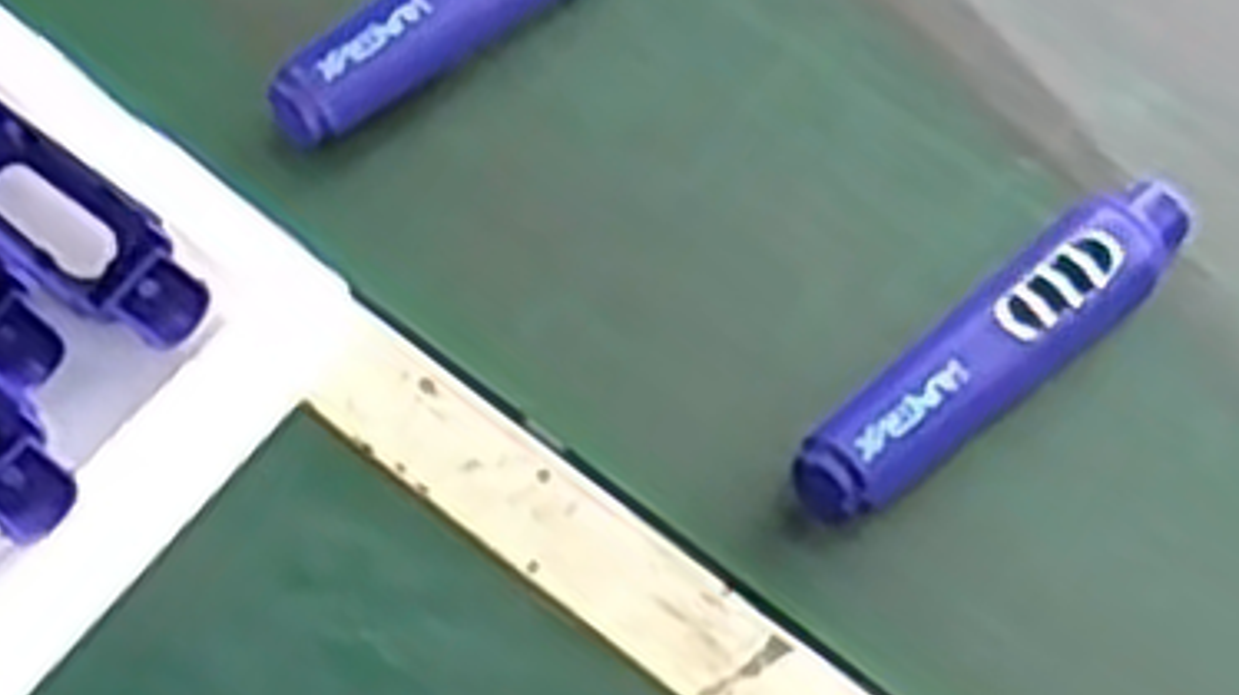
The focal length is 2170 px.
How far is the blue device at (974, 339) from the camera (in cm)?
71.9
